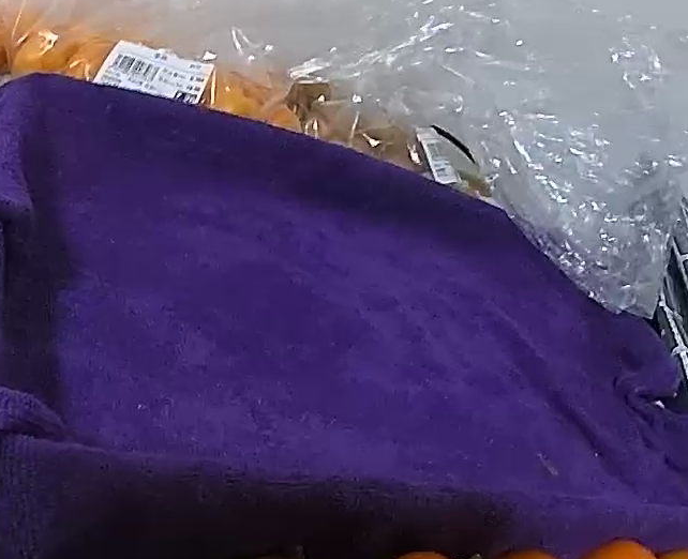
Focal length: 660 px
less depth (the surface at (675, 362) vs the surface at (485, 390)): surface at (485, 390)
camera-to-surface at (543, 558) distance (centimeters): 16.0
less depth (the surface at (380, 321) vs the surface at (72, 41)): surface at (380, 321)
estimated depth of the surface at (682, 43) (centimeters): 31.4
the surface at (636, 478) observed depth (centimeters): 26.5
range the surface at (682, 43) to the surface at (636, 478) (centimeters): 23.0
